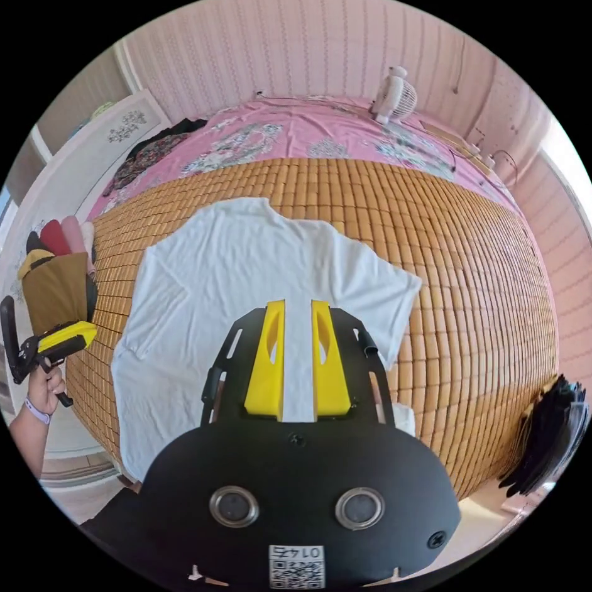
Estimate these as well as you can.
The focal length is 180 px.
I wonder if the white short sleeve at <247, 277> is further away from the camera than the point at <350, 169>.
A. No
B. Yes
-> A
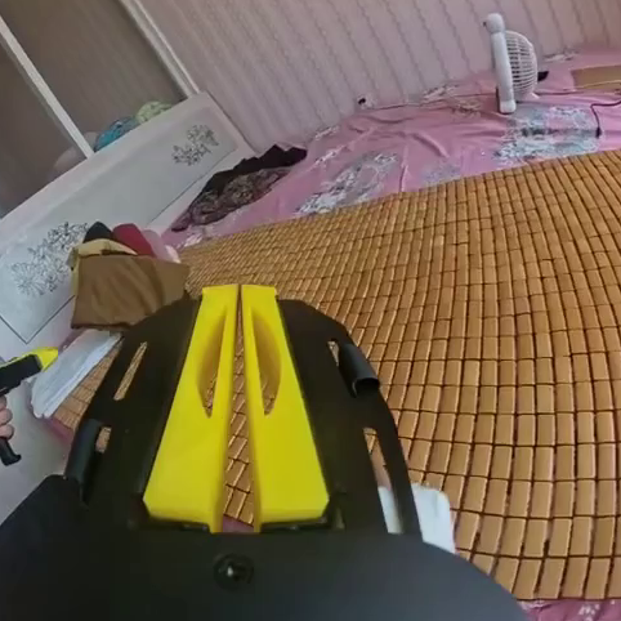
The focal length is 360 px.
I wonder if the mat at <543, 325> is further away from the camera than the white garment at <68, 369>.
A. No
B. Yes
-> A
